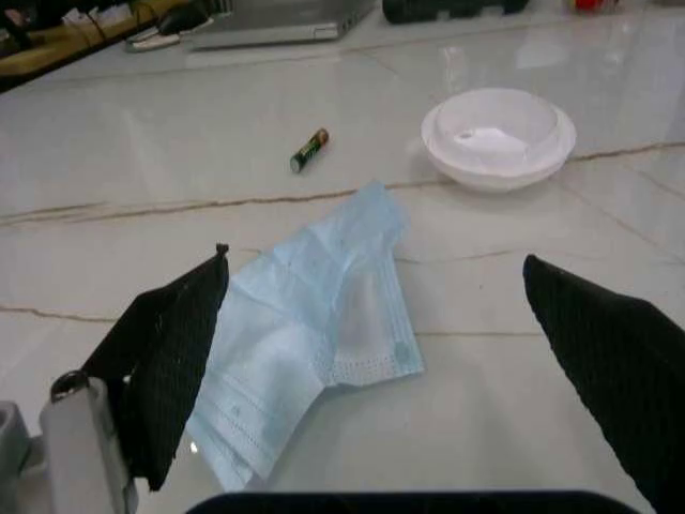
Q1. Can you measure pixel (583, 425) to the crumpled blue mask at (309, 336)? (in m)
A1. Estimated: 0.106 metres.

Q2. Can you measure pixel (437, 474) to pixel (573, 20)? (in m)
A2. Estimated: 0.425 metres.

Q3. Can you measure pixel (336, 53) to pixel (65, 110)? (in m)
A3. Estimated: 0.392 metres.

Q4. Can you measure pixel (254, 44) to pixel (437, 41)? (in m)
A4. Estimated: 0.293 metres.

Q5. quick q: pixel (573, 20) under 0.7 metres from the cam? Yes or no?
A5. Yes.

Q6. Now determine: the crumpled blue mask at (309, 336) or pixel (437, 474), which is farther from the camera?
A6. The crumpled blue mask at (309, 336) is more distant.

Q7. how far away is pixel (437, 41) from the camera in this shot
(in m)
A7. Around 0.406 metres.

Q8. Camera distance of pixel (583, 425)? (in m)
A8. Approximately 0.116 metres.

